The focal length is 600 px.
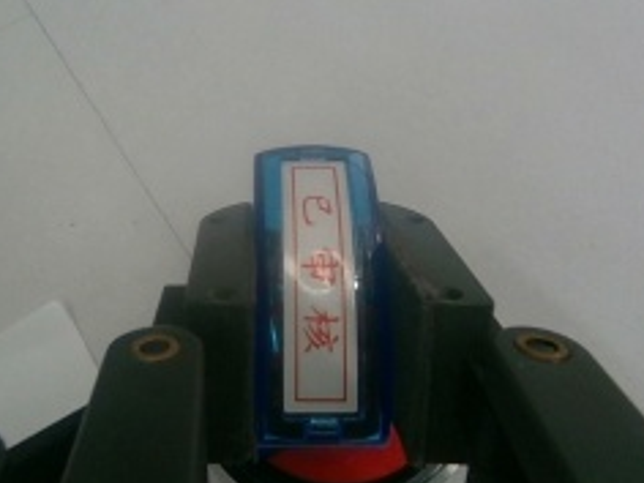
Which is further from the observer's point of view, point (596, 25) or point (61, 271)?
point (596, 25)

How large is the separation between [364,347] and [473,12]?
15.0 cm

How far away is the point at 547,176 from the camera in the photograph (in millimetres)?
175

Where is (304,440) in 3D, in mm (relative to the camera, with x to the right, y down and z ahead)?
(-3, 29, 88)

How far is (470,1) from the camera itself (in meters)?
0.201

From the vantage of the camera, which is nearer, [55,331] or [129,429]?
[129,429]

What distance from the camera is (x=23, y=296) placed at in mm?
154

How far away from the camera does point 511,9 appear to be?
200 millimetres

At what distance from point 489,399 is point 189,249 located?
0.349ft

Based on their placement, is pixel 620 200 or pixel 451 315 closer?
pixel 451 315

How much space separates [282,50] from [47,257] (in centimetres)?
9.8

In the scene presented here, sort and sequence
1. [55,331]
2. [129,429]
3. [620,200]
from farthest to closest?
[620,200] > [55,331] > [129,429]

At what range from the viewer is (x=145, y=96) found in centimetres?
18.2

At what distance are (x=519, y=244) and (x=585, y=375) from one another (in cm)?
10.0

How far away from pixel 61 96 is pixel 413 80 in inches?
4.41

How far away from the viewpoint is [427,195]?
0.171 metres

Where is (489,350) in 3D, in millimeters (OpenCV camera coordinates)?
(20, 13, 75)

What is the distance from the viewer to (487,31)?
196mm

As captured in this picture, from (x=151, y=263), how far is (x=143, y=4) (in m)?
0.097

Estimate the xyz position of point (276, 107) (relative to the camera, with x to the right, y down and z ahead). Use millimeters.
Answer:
(-14, -41, 182)

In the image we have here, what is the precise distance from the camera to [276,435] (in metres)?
0.087

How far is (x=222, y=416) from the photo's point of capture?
0.078m

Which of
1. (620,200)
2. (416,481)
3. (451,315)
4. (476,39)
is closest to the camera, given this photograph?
(451,315)
